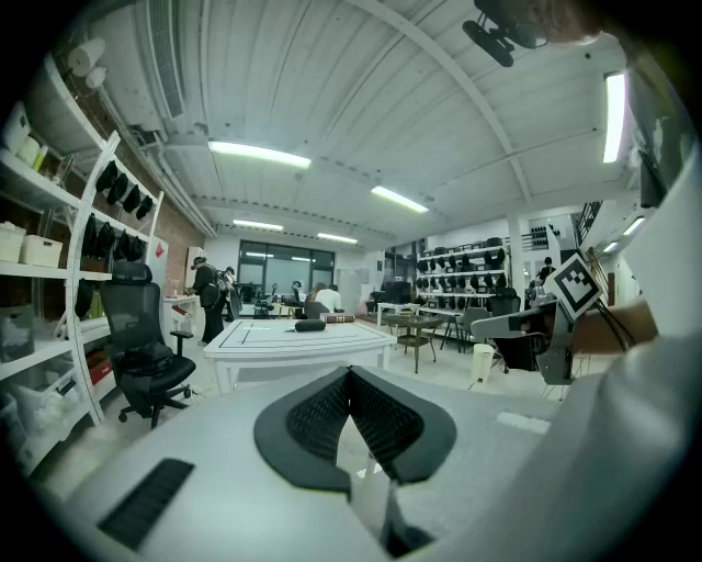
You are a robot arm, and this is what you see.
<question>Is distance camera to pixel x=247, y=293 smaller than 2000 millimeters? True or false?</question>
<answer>False.</answer>
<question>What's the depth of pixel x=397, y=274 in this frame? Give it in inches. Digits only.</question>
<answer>214.7</answer>
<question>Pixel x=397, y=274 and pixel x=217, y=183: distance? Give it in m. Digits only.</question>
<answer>5.419</answer>
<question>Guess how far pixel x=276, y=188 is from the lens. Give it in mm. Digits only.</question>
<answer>2840</answer>
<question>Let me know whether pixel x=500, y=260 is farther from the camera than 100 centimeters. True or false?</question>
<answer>True.</answer>
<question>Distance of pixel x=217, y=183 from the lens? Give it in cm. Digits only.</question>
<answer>242.3</answer>
